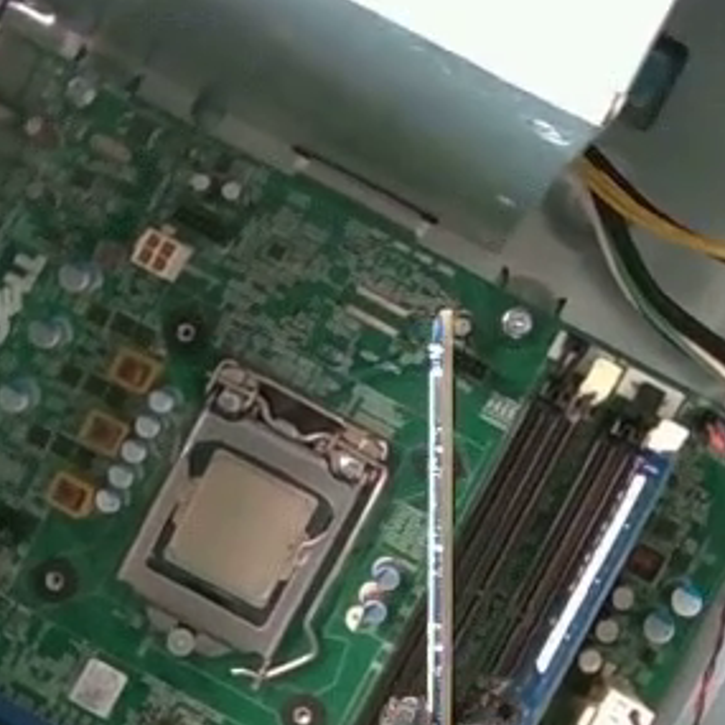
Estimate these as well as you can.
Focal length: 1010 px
A grasp on the processor socket requires a jaw opening of about 4.8 centimetres.
Relative to the camera, the processor socket sits at a depth of 26.3 centimetres.
